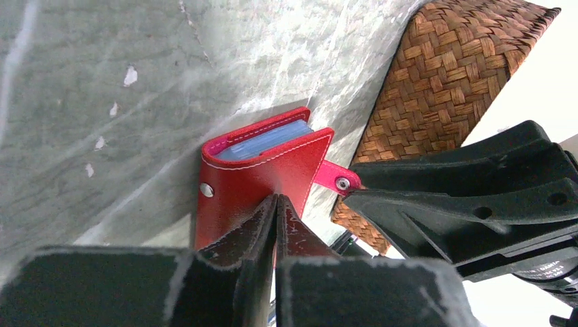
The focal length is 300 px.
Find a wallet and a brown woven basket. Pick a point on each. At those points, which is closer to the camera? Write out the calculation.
Wallet: pixel (279, 172), depth ≈ 13.5 cm
Brown woven basket: pixel (470, 37), depth ≈ 19.5 cm
Depths: 13.5 < 19.5
Answer: wallet
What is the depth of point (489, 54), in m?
0.19
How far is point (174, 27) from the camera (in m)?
0.08
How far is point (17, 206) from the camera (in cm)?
7.3
